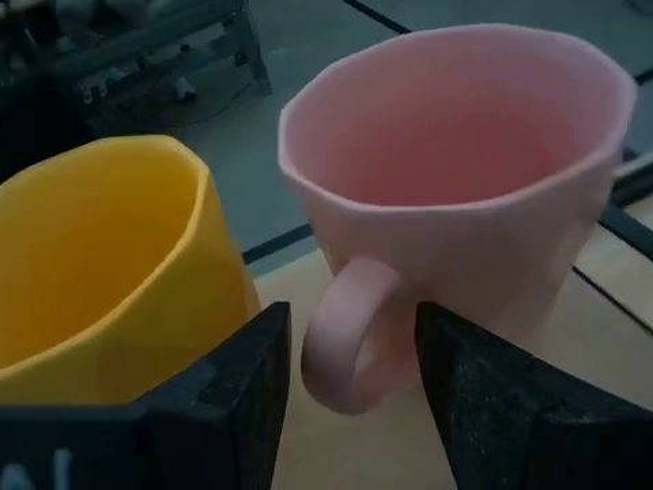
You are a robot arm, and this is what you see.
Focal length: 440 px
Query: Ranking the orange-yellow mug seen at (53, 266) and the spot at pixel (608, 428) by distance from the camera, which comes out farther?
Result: orange-yellow mug seen at (53, 266)
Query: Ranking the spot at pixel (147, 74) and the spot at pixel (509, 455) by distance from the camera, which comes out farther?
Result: spot at pixel (147, 74)
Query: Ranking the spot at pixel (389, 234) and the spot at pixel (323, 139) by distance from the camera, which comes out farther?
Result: spot at pixel (323, 139)
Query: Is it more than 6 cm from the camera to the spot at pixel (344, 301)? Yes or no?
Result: Yes
